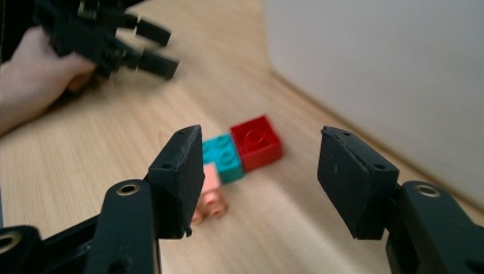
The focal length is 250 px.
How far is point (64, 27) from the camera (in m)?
0.224
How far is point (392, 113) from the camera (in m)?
0.154
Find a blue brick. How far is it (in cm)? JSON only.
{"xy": [220, 153], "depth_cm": 18.0}
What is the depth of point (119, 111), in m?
0.264
